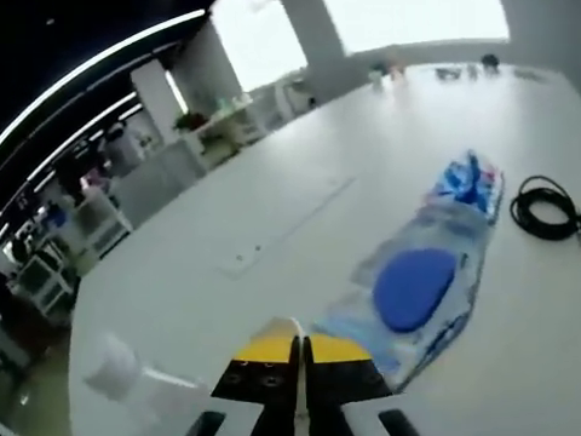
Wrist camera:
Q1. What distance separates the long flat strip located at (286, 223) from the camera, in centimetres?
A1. 44.9 cm

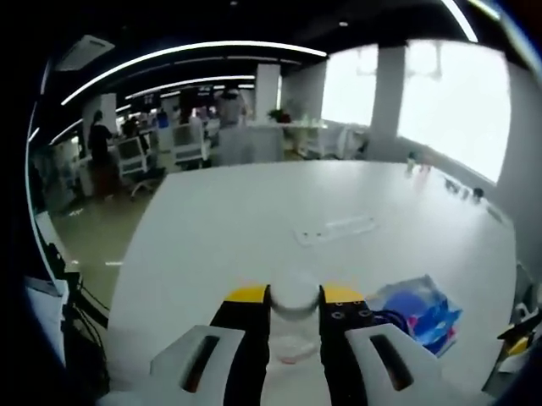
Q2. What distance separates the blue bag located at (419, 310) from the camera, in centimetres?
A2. 23.1 cm

